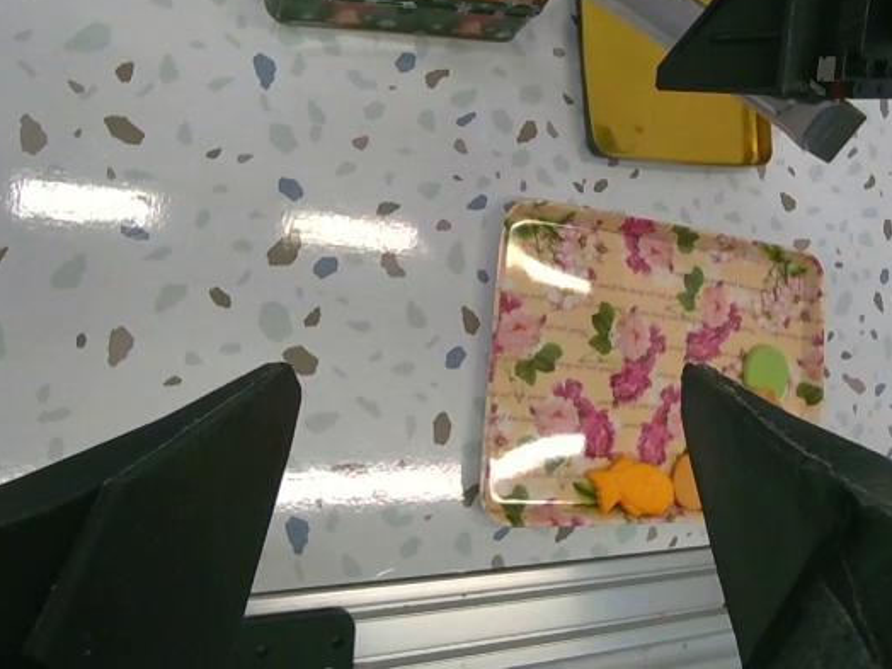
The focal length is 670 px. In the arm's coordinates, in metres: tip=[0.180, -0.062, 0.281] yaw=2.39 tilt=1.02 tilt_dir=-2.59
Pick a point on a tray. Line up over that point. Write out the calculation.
Tray: pixel (611, 302)
Where the gripper would land: (322, 357)
Offset right in the image: about 0.201 m
Offset up in the image: about 0.040 m
Image right, in the arm's axes = (cos(yaw), sin(yaw)) = (cos(2.39), sin(2.39)) = (-0.731, 0.683)
Image up, in the arm's axes = (-sin(yaw), cos(yaw)) = (-0.683, -0.731)
Move = offset right * image right + offset up * image up = 0.201 * (-0.731, 0.683) + 0.040 * (-0.683, -0.731) = (-0.174, 0.108) m
Goal = tip + move = (0.180, -0.062) + (-0.174, 0.108) = (0.006, 0.046) m
Distance to move = sqrt((-0.174)^2 + 0.108^2) = 0.205 m
Lined up to begin with (within 0.02 m)? 0.205 >= 0.02, so no
